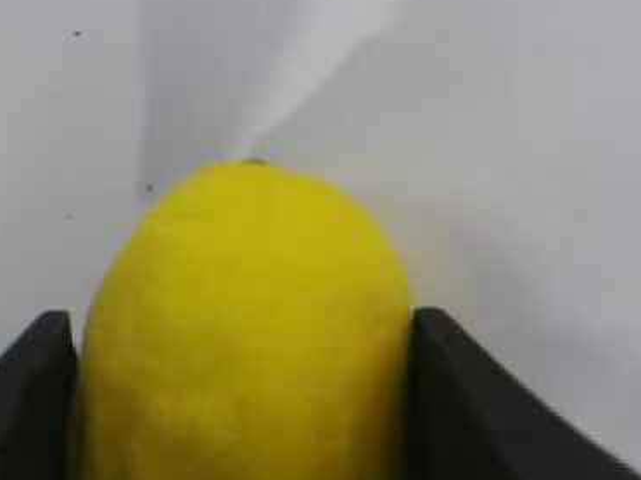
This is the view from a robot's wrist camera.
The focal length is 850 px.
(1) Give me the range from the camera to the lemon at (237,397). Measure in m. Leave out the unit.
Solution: 0.098
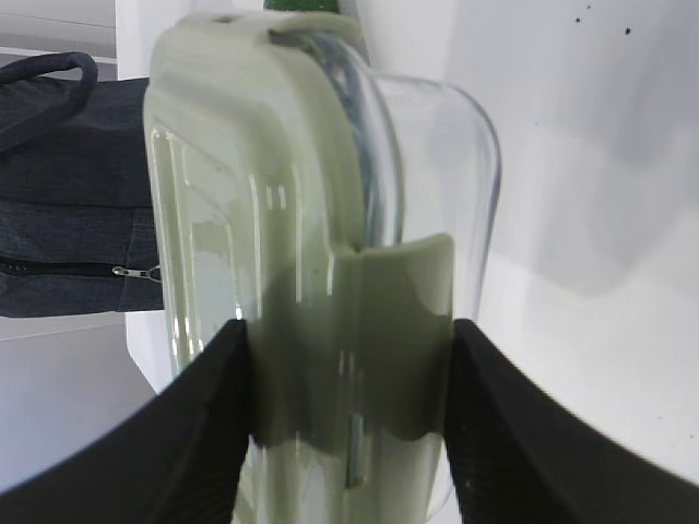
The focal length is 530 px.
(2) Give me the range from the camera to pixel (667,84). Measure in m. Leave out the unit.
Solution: 0.163
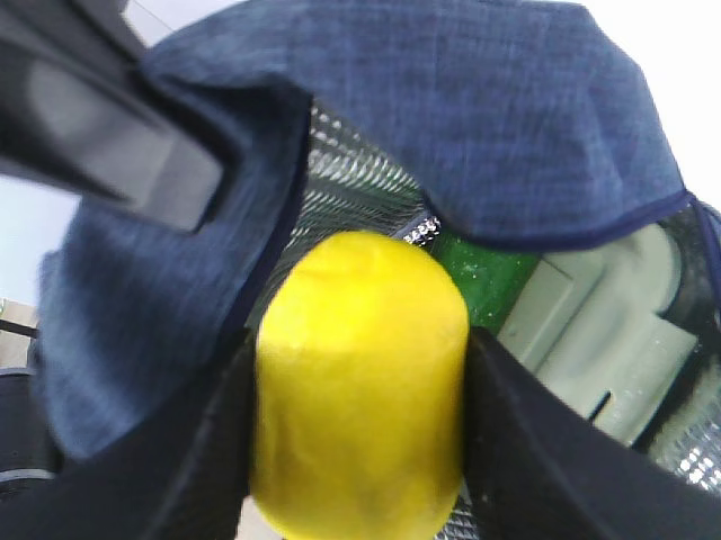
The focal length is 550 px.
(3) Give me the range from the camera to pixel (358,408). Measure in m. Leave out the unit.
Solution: 0.102
